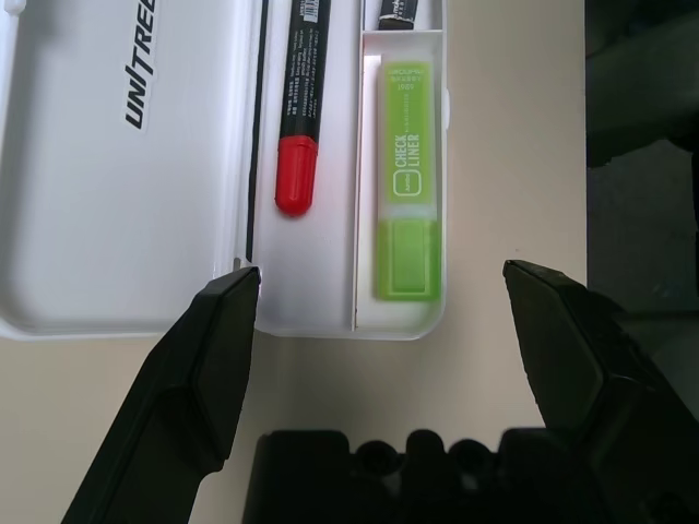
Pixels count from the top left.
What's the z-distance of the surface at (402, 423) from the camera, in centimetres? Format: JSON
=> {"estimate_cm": 17.5}
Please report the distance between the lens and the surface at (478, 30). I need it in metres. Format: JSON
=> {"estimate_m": 0.203}
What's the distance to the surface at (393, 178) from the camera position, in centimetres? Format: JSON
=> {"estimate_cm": 17.8}
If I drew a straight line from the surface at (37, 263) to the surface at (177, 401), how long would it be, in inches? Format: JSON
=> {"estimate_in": 2.8}
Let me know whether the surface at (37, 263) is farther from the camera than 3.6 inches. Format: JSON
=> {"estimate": true}
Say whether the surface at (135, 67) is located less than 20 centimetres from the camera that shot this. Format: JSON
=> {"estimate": true}
